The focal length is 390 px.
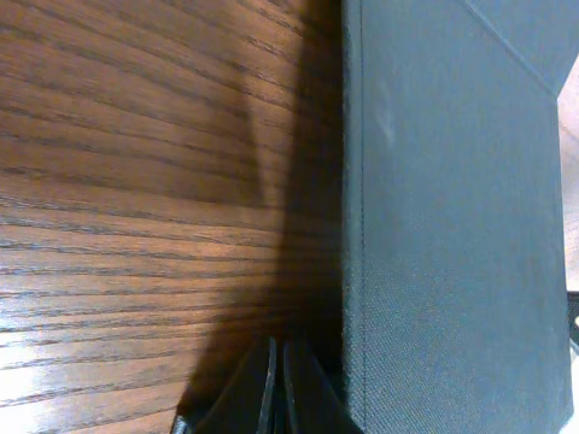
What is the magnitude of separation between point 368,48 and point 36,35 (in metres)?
0.073

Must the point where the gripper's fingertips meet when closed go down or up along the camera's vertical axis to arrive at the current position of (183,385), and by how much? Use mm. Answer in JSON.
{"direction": "down", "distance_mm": 24}

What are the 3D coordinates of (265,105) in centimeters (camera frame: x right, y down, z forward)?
(-0.7, -3.1, 11.0)

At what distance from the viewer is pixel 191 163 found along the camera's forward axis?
102 millimetres

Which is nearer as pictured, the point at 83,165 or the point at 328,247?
the point at 83,165

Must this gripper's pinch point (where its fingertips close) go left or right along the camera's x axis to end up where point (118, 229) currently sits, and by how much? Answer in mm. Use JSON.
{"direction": "left", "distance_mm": 39}

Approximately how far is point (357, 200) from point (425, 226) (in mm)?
32

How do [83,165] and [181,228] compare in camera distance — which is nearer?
[83,165]

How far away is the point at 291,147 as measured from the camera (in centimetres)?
12.2

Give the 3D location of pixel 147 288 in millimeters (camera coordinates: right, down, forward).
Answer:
(-40, 20, 109)

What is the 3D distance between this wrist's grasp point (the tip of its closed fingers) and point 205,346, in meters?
0.046

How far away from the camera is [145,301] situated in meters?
0.110

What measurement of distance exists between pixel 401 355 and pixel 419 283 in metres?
0.020

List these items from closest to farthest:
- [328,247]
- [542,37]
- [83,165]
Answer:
[83,165], [328,247], [542,37]

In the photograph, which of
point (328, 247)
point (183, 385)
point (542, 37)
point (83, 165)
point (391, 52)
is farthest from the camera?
point (542, 37)

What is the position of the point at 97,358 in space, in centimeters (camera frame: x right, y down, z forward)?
(-5.4, 4.0, 10.7)

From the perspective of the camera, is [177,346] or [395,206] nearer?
[395,206]

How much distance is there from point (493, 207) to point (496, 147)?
0.081 ft

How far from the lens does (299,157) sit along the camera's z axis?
0.126 metres

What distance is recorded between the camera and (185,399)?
137 mm

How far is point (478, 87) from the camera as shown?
14.6 centimetres

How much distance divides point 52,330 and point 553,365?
21.1 cm

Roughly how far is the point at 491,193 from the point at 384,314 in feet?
0.270

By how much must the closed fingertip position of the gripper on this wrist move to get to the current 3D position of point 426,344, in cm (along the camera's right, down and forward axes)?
(4.2, 0.1, 1.3)

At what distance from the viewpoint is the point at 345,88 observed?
0.091 metres

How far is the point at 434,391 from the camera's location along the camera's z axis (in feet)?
0.361

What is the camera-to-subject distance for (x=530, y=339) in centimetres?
16.9
